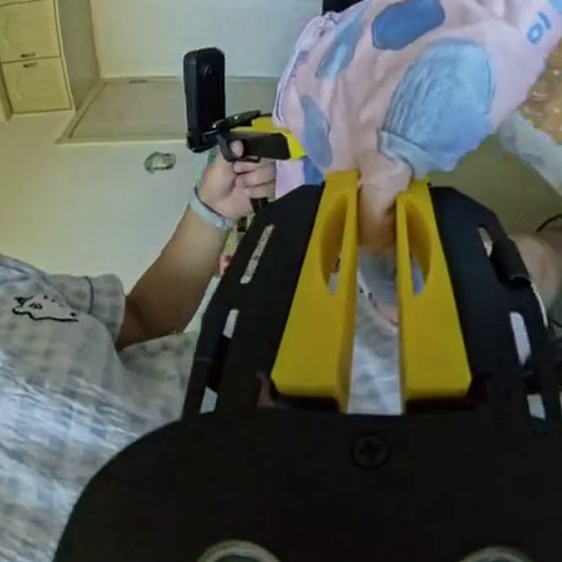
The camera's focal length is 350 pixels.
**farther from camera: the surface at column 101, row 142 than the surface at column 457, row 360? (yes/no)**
Yes.

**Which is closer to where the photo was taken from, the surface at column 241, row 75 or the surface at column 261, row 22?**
The surface at column 261, row 22.

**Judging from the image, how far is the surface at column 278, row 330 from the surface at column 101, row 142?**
2.19 meters.

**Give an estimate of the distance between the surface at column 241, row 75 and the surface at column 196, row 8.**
0.60 meters.

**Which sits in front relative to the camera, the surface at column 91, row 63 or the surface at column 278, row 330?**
The surface at column 278, row 330.

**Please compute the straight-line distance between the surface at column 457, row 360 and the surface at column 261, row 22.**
2.59 meters.

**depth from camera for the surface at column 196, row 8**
1.89 meters.

